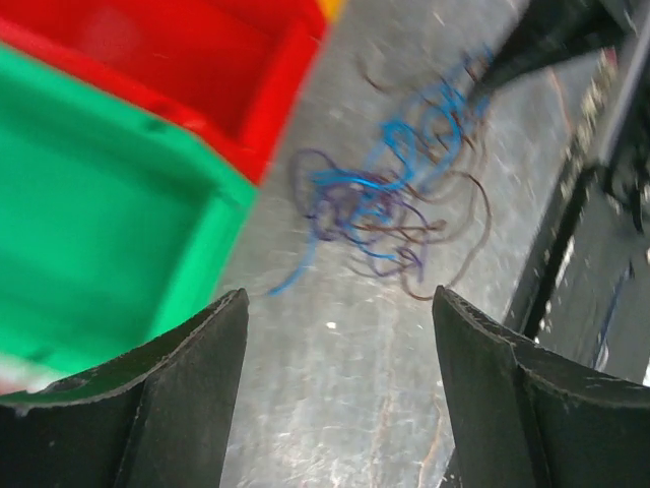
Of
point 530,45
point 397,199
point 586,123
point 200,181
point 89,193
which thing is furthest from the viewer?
point 586,123

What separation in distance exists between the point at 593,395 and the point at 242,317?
0.103 metres

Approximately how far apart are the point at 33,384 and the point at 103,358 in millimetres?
28

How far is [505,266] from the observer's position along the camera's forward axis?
1.115ft

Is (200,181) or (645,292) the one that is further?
(645,292)

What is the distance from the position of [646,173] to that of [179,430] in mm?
436

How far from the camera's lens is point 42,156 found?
263mm

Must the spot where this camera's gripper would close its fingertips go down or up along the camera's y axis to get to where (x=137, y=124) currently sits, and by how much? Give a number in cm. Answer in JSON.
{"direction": "up", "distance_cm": 7.5}

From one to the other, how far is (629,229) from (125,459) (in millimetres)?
428

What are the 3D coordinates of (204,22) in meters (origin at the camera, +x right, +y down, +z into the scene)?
(-0.080, -0.148, 0.294)

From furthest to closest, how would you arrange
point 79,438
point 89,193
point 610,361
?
point 610,361, point 89,193, point 79,438

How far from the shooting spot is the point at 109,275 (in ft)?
0.873

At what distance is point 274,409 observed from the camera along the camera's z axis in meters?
0.286

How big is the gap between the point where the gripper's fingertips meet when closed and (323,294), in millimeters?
153

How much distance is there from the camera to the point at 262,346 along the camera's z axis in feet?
0.944

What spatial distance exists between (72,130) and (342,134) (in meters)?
0.167

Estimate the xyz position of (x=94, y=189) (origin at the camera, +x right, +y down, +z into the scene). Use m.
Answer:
(-0.138, -0.033, 0.269)

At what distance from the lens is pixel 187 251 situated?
23.9 cm

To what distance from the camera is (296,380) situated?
0.291 meters

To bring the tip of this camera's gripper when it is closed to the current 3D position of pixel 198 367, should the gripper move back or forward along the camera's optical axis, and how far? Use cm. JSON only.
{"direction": "back", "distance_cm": 5.0}

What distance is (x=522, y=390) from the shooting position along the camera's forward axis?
74 mm

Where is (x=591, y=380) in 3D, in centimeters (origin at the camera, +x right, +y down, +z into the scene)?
(4.6, 2.4, 7.3)

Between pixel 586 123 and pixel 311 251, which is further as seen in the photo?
pixel 586 123

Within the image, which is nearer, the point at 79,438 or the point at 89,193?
the point at 79,438

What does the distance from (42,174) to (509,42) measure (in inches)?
10.29

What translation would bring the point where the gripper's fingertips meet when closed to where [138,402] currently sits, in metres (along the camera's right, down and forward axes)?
(-0.035, 0.006, -0.078)

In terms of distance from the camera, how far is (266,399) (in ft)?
0.936
